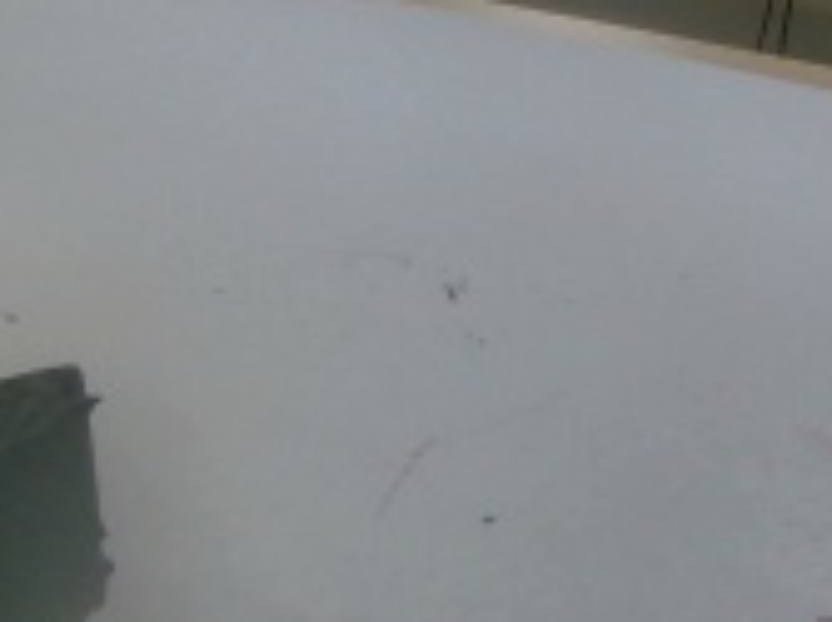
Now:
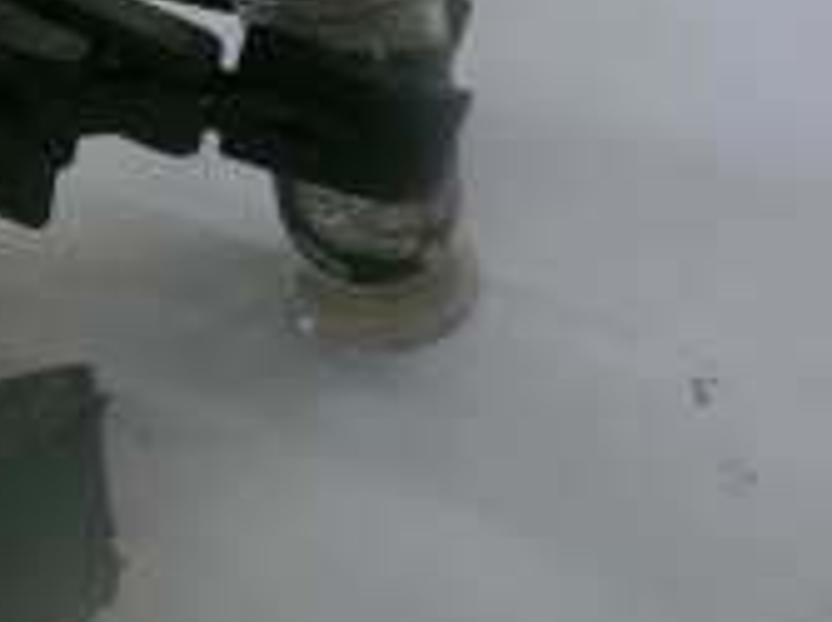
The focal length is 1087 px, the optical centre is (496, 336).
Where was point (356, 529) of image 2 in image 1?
[181, 372]
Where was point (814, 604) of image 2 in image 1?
[518, 410]
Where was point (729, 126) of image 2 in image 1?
[498, 138]
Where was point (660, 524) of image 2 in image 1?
[412, 368]
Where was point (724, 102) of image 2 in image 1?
[497, 122]
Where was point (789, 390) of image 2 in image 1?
[519, 294]
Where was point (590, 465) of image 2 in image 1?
[364, 336]
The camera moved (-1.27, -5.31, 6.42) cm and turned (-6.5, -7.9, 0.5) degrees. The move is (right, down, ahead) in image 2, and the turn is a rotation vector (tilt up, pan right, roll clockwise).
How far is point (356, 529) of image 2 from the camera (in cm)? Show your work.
Match in image 1: (181, 372)
Lens distortion: small
Without the rotation = (181, 372) rotated by (6.5, 7.9, -0.5) degrees = (338, 251)
Disparity in y = 251 − 529 = -278 px
Pixels from centre = 251 − 336 = -85 px
Depth = (focal length × move down − pixels from centre × move ahead) / disparity = (1087 × (-5.31) − (-85) × 6.42) / (-278) = (-5771.97 − (-545.7)) / (-278) = -5226.27 / (-278) = 18.8 cm
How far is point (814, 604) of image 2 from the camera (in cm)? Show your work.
Match in image 1: (518, 410)
Lens distortion: small
Without the rotation = (518, 410) rotated by (6.5, 7.9, -0.5) degrees = (669, 286)
Disparity in y = 286 − 604 = -318 px
Pixels from centre = 286 − 336 = -50 px
Depth = (focal length × move down − pixels from centre × move ahead) / disparity = (1087 × (-5.31) − (-50) × 6.42) / (-318) = (-5771.97 − (-321)) / (-318) = -5450.97 / (-318) = 17.1 cm
